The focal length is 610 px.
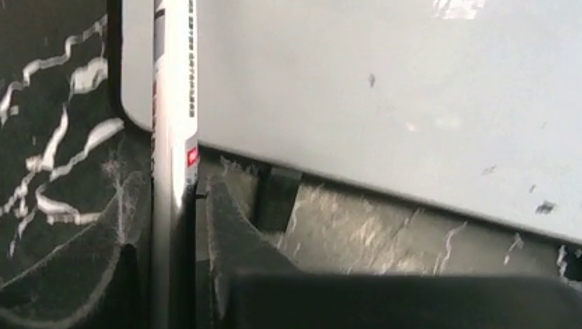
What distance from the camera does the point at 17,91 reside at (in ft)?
0.907

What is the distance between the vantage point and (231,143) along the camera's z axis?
0.259 metres

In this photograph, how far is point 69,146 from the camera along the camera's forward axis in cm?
27.7

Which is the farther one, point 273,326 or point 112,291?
point 112,291

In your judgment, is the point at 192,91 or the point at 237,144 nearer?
the point at 192,91

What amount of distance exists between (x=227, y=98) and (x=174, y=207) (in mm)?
118

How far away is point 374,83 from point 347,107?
0.62 inches

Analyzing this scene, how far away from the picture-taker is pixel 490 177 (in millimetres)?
249

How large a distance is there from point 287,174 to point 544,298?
8.41 inches

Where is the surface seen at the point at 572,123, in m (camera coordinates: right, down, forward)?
(0.096, -0.015, 0.223)

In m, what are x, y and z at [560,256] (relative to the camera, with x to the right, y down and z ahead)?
(0.120, 0.041, 0.297)

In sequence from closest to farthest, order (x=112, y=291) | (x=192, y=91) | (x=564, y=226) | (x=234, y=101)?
(x=112, y=291), (x=192, y=91), (x=234, y=101), (x=564, y=226)

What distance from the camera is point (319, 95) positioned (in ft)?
0.758

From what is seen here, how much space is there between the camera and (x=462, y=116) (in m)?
0.228

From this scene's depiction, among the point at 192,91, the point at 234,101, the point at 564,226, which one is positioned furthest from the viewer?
the point at 564,226

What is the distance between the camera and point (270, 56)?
0.220 m

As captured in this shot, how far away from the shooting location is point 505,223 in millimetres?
270

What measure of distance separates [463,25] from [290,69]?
6.1cm

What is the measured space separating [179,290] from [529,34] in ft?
0.457

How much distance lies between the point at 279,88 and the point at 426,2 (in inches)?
2.51

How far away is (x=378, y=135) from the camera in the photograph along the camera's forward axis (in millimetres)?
242

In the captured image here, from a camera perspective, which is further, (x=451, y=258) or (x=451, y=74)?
(x=451, y=258)

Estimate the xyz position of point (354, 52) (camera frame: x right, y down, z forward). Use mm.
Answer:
(21, -39, 213)
